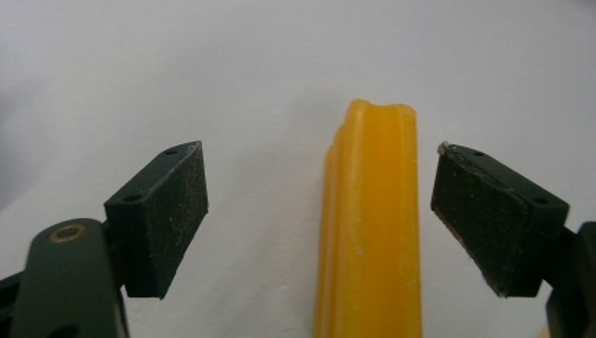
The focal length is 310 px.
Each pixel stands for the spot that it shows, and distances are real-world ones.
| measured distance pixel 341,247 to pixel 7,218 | 19 cm |
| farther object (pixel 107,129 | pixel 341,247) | pixel 107,129 |
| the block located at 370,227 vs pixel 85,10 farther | pixel 85,10 |
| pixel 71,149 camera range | 19 cm |
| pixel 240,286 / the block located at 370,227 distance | 9 cm |
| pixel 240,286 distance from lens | 17 cm |
